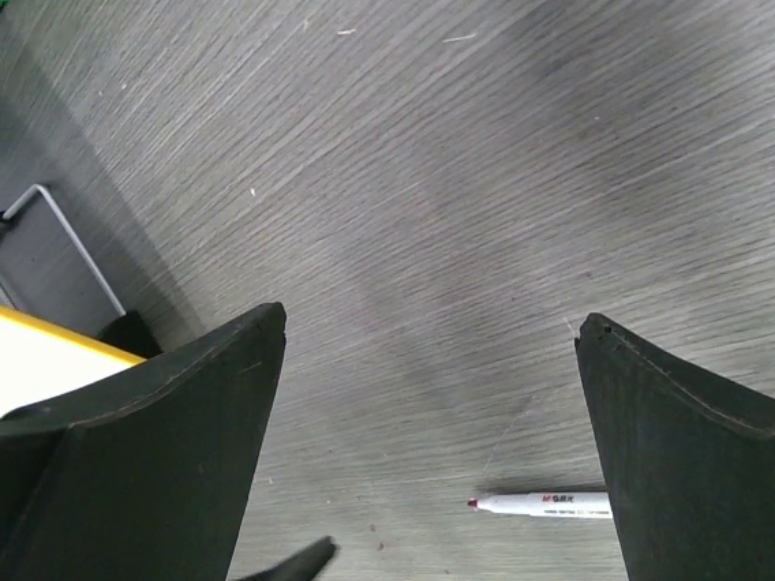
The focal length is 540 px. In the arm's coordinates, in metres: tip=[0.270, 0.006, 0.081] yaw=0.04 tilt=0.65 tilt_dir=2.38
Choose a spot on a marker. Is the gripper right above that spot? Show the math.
Marker: at (538, 505)
Spot straight below the gripper: (516, 236)
Offset right in the picture ≈ 0.021 m
Offset up in the picture ≈ -0.130 m
Picture right, in the arm's axes = (cos(yaw), sin(yaw)) = (cos(0.04), sin(0.04)) = (0.999, 0.040)
Picture up, in the arm's axes = (-sin(yaw), cos(yaw)) = (-0.040, 0.999)
Move = offset right * picture right + offset up * picture up = 0.021 * (0.999, 0.040) + (-0.130) * (-0.040, 0.999) = (0.026, -0.129) m
Goal = tip + move = (0.270, 0.006) + (0.026, -0.129) = (0.296, -0.123) m
Distance to move = sqrt(0.026^2 + (-0.129)^2) = 0.132 m
Lined up (within 0.02 m)? 0.132 >= 0.02, so no
